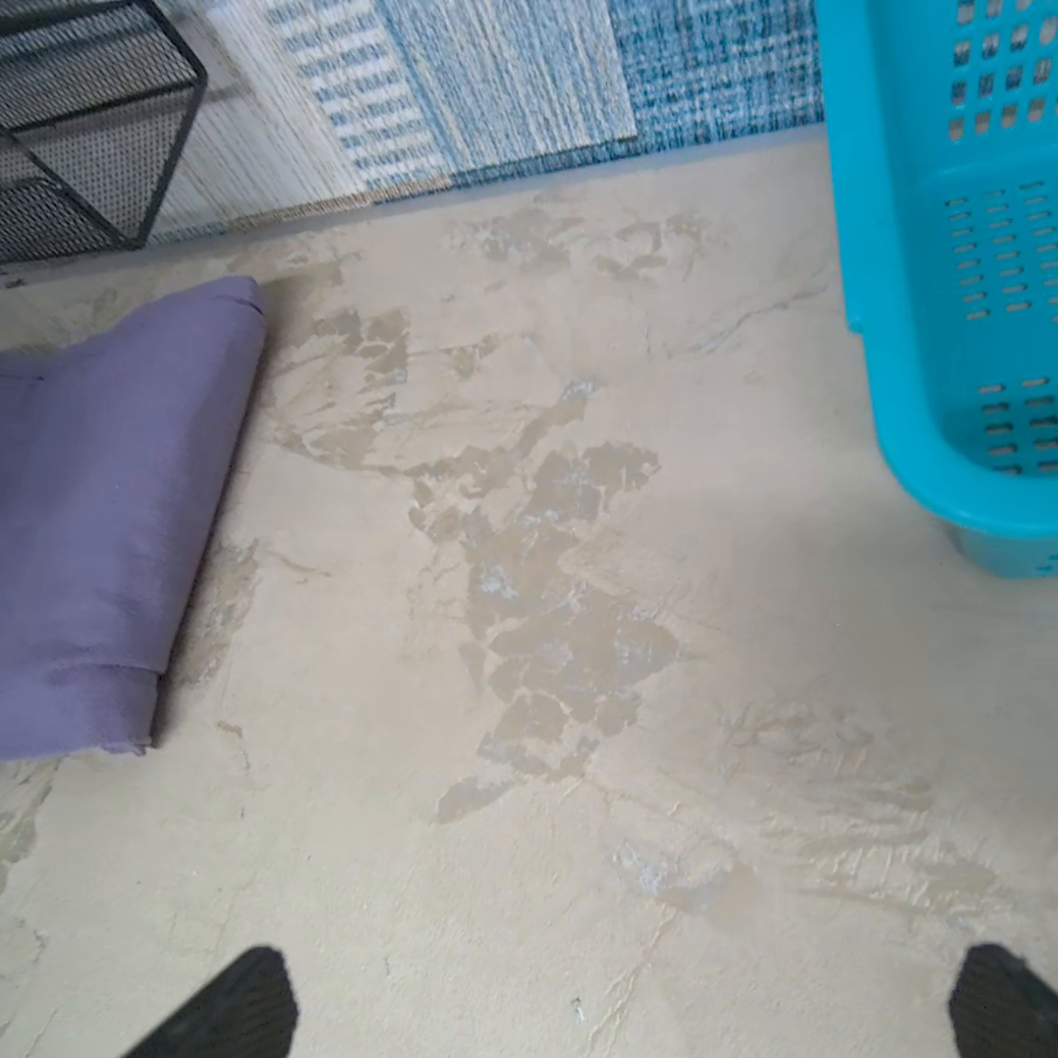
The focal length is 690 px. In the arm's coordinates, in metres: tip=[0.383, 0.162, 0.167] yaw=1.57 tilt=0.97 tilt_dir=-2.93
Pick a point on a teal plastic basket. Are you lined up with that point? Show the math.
Teal plastic basket: at (854, 213)
Going straight down, the gripper lands at: (757, 992)
Gap right in the image ~ 0.056 m
Gap up in the image ~ 0.184 m
Image right, in the arm's axes = (cos(yaw), sin(yaw)) = (cos(1.57), sin(1.57)) = (0.001, 1.000)
Image up, in the arm's axes = (-sin(yaw), cos(yaw)) = (-1.000, 0.001)
Move = gap right * image right + gap up * image up = 0.056 * (0.001, 1.000) + 0.184 * (-1.000, 0.001) = (-0.184, 0.056) m
New position = tip + move = (0.383, 0.162) + (-0.184, 0.056) = (0.199, 0.218) m
Distance to move = sqrt((-0.184)**2 + 0.056**2) = 0.192 m
Lined up (within 0.02 m)? 0.192 >= 0.02, so no
